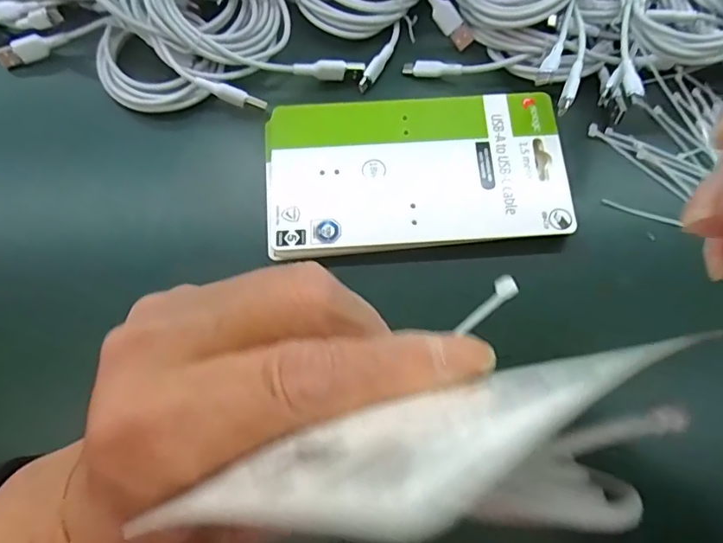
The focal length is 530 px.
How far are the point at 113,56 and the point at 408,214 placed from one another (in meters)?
0.222

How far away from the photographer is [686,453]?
0.831 feet

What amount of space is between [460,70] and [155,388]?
0.946 feet

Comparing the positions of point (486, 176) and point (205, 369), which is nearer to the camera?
point (205, 369)

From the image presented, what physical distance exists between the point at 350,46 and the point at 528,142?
14.0 cm

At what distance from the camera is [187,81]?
34.2cm

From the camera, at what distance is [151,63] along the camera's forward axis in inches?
14.52

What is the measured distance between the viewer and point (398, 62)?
1.169 feet

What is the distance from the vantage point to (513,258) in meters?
0.308

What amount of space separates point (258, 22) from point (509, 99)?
0.564 ft

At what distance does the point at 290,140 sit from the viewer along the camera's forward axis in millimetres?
334

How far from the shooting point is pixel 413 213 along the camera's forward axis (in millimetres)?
311

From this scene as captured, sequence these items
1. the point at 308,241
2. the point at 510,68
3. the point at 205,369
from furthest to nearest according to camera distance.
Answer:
1. the point at 510,68
2. the point at 308,241
3. the point at 205,369

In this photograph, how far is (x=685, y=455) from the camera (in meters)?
0.253

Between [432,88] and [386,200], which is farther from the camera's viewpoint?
[432,88]

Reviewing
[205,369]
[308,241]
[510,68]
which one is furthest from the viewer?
[510,68]

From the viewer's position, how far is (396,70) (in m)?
0.354

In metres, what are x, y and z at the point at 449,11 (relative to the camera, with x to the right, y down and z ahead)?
(0.058, -0.171, 0.345)

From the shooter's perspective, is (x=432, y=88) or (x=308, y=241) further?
(x=432, y=88)

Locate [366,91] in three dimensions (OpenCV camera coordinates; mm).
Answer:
(4, -120, 349)

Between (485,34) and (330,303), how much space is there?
0.278m

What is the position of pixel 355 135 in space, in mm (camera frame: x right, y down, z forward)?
(-3, -85, 330)

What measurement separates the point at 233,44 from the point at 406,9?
0.388ft
